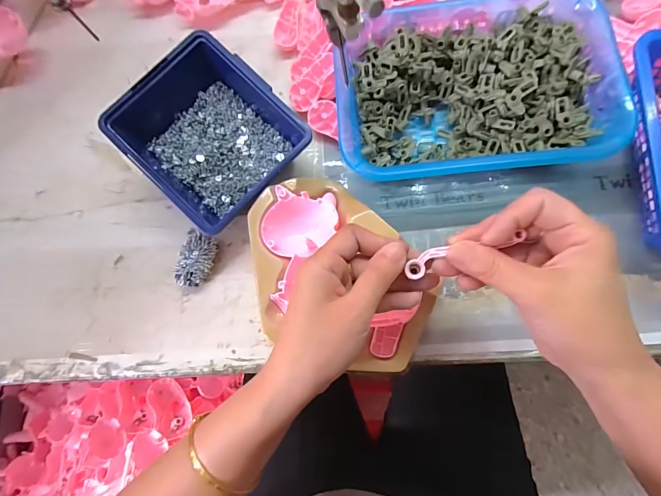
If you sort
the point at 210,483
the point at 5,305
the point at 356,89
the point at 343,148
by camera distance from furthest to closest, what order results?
the point at 5,305, the point at 356,89, the point at 343,148, the point at 210,483

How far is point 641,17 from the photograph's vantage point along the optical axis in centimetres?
35.5

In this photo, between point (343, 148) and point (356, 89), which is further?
point (356, 89)

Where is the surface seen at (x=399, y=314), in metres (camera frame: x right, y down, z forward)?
(0.060, 0.058, 0.296)

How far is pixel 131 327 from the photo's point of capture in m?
0.366

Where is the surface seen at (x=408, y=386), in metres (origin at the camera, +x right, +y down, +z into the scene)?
(0.109, 0.195, 0.479)

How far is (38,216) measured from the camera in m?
0.405

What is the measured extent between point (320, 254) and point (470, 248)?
9.6cm

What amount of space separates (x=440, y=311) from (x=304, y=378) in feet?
0.580

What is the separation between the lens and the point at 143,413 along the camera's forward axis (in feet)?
2.295

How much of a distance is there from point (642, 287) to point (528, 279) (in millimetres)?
203

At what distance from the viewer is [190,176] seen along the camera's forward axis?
37.1 cm

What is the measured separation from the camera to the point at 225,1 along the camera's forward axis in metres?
0.419

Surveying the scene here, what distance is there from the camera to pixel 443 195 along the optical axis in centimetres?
35.7

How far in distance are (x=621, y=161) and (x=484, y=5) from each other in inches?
8.55

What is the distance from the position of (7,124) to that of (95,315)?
25.8cm

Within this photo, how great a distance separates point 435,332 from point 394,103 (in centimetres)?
23.9

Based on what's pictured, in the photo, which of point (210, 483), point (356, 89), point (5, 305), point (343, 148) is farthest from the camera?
point (5, 305)

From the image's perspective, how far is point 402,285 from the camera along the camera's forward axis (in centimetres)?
24.7

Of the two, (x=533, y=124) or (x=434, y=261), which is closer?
(x=434, y=261)

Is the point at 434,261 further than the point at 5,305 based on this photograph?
No

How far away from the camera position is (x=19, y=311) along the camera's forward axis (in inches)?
15.27

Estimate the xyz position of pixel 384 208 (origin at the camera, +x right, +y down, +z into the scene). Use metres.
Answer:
(0.058, -0.042, 0.363)
